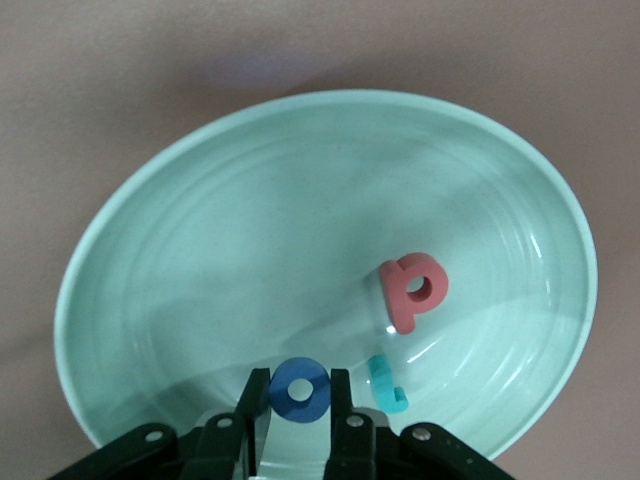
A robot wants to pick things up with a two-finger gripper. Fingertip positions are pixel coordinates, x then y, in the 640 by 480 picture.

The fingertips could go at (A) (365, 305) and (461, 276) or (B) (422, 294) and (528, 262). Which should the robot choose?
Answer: A

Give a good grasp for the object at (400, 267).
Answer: [[354, 309], [471, 271]]

